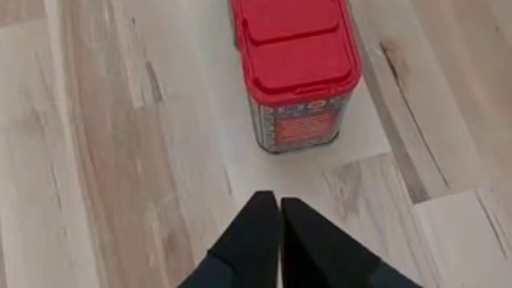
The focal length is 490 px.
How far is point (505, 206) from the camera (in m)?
0.253
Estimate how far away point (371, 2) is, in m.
0.297
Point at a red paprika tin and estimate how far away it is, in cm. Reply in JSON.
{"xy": [293, 23], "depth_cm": 20.4}
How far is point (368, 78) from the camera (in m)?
0.282
